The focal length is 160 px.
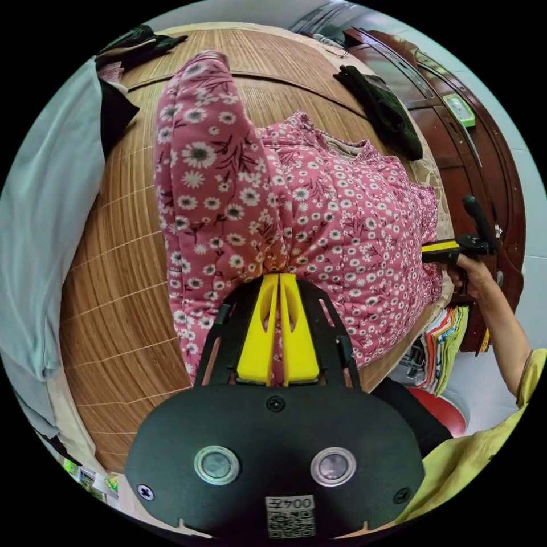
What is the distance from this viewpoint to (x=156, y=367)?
0.139m

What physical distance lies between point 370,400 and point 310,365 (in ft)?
0.098

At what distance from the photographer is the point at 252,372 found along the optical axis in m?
0.061

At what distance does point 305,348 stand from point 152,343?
0.170 m

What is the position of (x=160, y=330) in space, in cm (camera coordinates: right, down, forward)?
(-12.4, 5.6, 14.3)

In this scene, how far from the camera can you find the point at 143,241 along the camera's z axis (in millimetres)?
132

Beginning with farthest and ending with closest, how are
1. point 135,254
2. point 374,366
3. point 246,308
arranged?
point 374,366, point 135,254, point 246,308

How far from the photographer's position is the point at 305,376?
0.201 feet

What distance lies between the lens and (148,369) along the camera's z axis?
13.5 centimetres

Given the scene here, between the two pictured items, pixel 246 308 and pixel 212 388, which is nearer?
pixel 212 388

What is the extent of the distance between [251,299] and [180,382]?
15.8 centimetres

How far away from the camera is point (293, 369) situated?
64mm

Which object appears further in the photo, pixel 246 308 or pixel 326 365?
pixel 246 308

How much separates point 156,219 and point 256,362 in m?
0.169

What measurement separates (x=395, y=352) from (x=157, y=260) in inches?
21.42

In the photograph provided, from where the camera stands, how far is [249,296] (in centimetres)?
10.1

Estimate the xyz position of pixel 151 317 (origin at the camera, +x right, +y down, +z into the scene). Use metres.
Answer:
(-0.132, 0.041, 0.139)

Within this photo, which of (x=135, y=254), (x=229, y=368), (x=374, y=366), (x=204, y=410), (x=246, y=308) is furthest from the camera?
(x=374, y=366)

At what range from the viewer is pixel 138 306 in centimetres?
13.3

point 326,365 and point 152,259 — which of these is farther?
point 152,259

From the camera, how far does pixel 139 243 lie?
0.130 metres

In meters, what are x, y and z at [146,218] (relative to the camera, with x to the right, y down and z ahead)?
(-0.137, -0.064, 0.131)

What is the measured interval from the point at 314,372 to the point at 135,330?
0.184 meters
